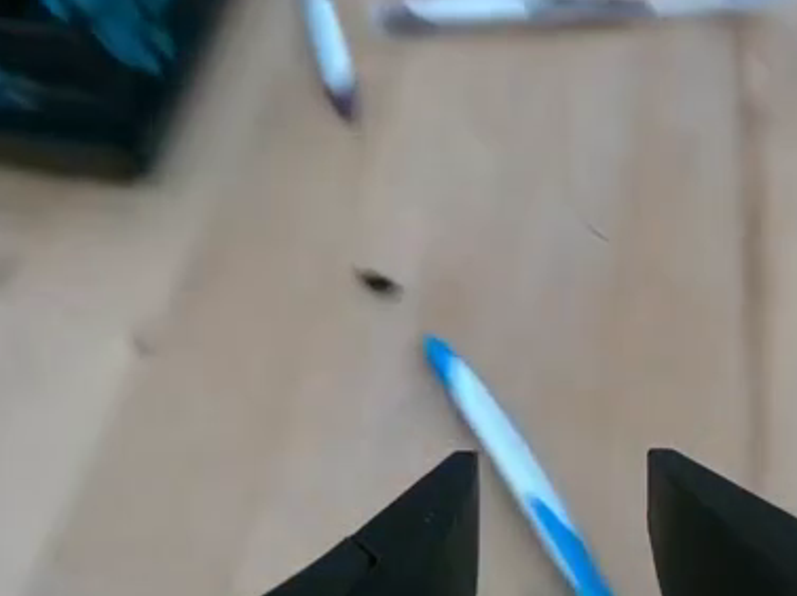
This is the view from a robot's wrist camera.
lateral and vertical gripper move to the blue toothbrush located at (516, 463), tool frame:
5 millimetres left and 40 millimetres down
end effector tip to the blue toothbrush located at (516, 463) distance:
84 millimetres
